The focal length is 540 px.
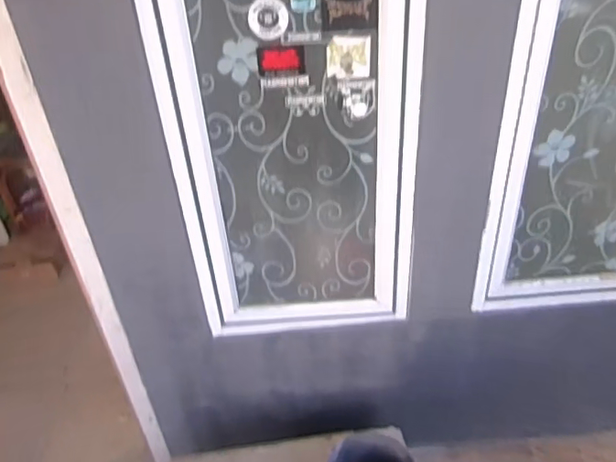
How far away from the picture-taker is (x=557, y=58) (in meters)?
1.051

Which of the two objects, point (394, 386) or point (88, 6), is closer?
point (88, 6)

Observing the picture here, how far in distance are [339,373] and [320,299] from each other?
284 mm

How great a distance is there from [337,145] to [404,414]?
3.089 feet

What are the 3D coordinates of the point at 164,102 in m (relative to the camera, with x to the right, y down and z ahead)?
(-0.277, -0.247, 1.031)

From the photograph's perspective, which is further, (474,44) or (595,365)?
(595,365)

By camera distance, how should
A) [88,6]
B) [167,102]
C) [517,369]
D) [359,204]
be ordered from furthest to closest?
[517,369]
[359,204]
[167,102]
[88,6]

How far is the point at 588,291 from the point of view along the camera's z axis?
4.822 ft

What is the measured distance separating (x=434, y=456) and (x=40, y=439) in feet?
4.127

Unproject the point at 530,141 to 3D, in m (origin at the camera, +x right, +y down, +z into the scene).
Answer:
(0.469, -0.191, 1.154)

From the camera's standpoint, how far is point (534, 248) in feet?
4.449

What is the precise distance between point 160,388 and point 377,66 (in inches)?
40.82

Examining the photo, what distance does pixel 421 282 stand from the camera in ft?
4.437

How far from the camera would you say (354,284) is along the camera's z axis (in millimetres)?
1362

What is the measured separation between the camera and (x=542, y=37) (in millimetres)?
1016

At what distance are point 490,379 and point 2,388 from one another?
1.669 metres

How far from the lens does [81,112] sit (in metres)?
1.010

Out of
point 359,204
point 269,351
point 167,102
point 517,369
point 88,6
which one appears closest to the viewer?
point 88,6

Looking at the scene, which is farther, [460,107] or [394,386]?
[394,386]

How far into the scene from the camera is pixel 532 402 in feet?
5.626

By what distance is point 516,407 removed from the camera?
67.35 inches

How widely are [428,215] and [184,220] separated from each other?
54.5cm

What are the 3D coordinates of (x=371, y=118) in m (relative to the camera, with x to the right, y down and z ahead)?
(0.126, -0.227, 1.085)
